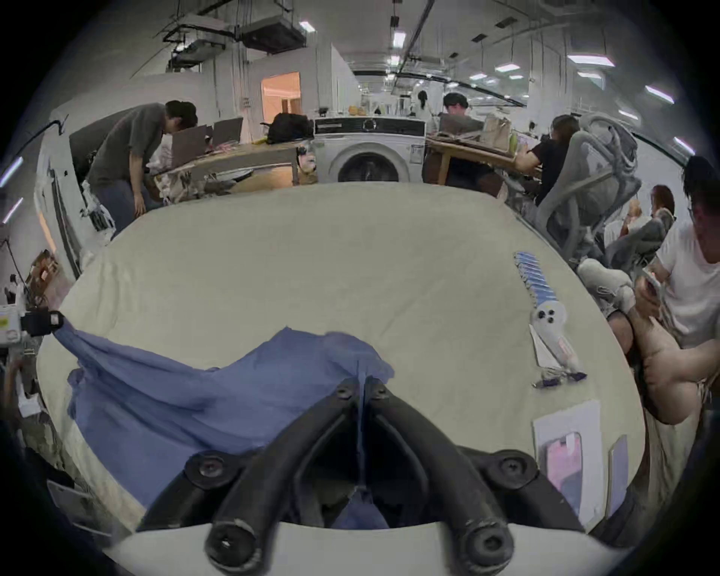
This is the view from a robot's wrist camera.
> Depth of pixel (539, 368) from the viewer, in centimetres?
~24 cm.
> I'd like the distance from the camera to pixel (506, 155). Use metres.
~0.88 m.
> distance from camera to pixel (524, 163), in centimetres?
~78 cm.
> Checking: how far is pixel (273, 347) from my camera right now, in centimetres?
~26 cm.
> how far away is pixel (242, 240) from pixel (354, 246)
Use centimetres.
~30 cm.
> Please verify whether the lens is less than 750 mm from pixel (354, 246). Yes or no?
Yes.
